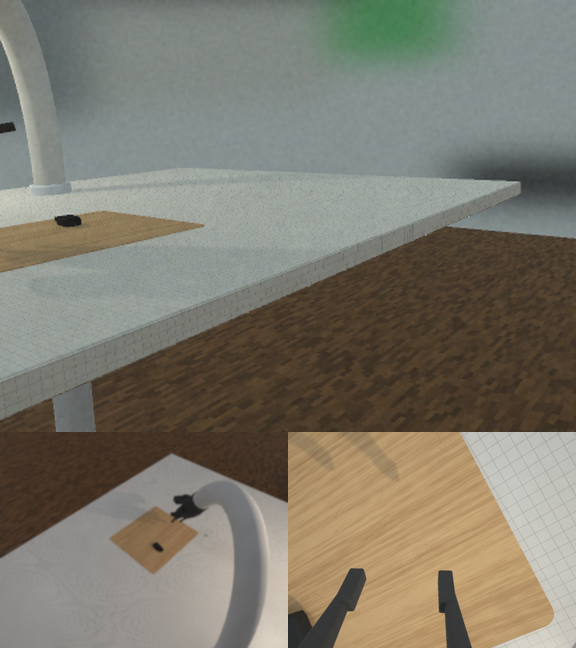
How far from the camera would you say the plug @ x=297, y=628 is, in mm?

149

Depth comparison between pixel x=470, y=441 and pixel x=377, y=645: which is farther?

pixel x=377, y=645

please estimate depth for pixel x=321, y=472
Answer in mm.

142

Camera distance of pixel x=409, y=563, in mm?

142

